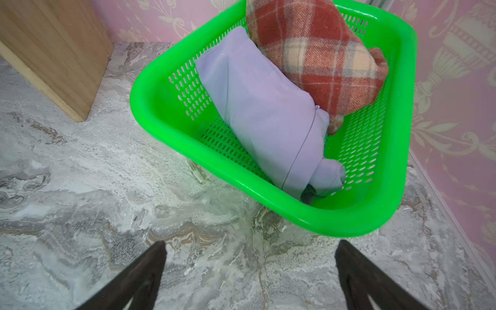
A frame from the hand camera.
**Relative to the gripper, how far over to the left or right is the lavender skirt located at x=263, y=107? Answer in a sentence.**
Lining my fingers up with the lavender skirt located at x=263, y=107 takes a sideways move of 1.6 cm right.

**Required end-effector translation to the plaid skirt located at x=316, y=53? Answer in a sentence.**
The three-part move needed to put the fingertips on the plaid skirt located at x=316, y=53 is 9.0 cm right, 9.4 cm up and 20.4 cm forward.

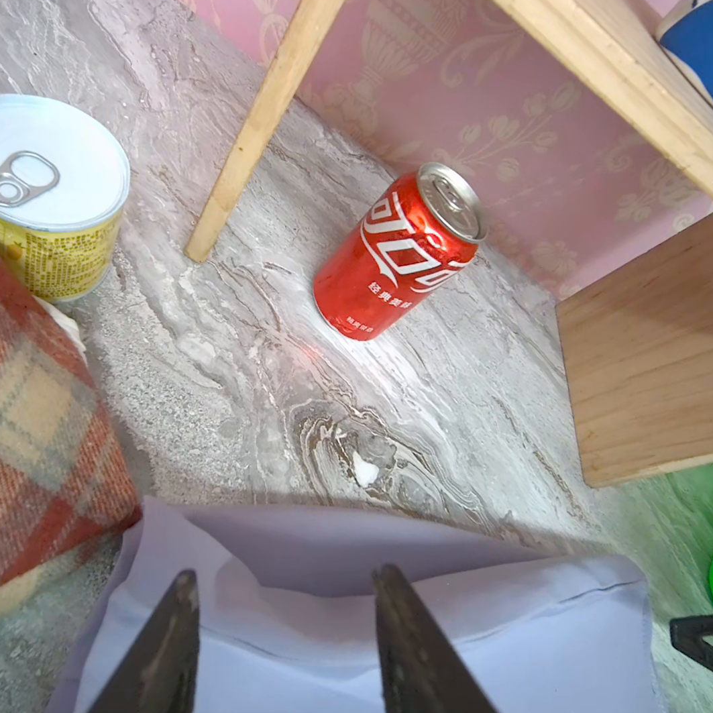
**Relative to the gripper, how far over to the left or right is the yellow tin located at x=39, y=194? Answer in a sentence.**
Lining my fingers up with the yellow tin located at x=39, y=194 takes a sideways move of 11.2 cm left.

